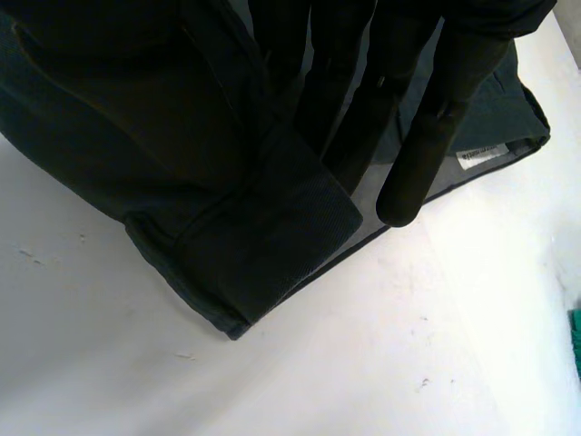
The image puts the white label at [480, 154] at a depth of 28.0 centimeters.
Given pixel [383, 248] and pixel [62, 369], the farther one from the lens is pixel [383, 248].
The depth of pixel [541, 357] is 26.6 centimeters.
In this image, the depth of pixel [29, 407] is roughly 10.7 centimeters.
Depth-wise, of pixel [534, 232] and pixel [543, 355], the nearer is pixel [543, 355].
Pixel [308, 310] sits 16.8 centimeters from the camera.
